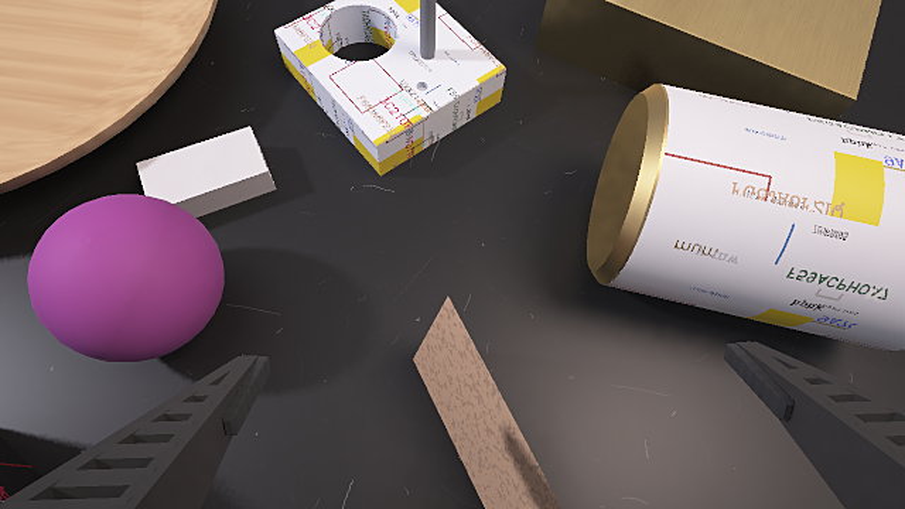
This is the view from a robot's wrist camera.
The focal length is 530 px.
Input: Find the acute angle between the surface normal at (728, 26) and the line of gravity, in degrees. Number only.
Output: 0
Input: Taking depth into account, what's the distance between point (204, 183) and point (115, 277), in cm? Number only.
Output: 7.0
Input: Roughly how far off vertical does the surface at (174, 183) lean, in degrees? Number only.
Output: 90
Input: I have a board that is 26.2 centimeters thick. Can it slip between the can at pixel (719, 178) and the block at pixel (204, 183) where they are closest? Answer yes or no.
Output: No.
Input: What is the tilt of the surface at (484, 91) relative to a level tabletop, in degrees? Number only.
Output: 89
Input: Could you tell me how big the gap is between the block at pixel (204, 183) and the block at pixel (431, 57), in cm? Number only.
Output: 3.4
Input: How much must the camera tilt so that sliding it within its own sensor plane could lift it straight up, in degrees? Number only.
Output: 65
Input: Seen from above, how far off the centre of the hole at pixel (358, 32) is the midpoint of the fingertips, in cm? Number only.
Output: 17.3
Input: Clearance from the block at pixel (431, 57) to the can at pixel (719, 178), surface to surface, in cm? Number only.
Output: 5.7
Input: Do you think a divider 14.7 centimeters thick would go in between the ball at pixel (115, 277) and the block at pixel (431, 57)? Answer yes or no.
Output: No.
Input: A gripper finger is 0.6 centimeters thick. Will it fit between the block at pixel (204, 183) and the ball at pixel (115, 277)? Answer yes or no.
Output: Yes.
